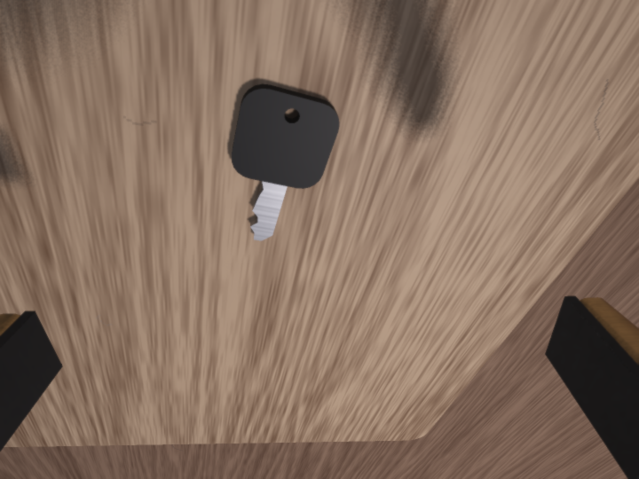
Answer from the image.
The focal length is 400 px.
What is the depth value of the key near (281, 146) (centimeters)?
10.8 cm
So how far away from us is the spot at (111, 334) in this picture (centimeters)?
15.6 cm
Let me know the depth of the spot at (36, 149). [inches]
4.1 in
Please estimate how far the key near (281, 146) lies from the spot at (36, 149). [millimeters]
65 mm
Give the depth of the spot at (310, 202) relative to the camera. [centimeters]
12.5 cm
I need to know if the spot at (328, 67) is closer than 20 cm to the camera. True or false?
true
